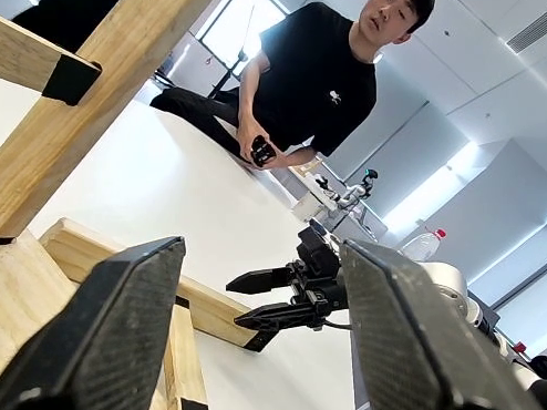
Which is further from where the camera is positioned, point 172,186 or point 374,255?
point 172,186

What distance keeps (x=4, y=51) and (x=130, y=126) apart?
50.0 cm

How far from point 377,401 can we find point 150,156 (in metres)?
0.58

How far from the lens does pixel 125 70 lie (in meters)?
0.20

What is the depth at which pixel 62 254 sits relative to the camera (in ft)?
0.82

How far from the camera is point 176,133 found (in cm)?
84.8

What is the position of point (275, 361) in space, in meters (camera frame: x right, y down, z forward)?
(0.002, 0.183, 0.378)

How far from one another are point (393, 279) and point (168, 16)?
200 millimetres

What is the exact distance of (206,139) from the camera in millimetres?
1045

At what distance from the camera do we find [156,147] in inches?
25.52

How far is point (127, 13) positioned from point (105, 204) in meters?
0.23

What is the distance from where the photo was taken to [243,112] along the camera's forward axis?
117.7cm

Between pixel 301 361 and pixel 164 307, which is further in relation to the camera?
pixel 301 361

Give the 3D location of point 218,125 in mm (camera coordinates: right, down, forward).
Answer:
(-183, -262, 1140)

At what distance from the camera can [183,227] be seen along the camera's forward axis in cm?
47.0

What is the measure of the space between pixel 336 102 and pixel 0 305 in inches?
46.06

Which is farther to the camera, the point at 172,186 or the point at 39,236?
the point at 172,186

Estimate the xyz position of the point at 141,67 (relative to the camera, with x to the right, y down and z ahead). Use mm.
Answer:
(-79, -81, 206)

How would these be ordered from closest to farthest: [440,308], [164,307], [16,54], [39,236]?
[440,308], [164,307], [16,54], [39,236]

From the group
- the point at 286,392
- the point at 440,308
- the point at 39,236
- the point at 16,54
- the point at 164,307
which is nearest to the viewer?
the point at 440,308

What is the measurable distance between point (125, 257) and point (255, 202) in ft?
2.78

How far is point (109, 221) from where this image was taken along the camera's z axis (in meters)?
0.35

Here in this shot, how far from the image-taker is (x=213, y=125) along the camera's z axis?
1.13 meters
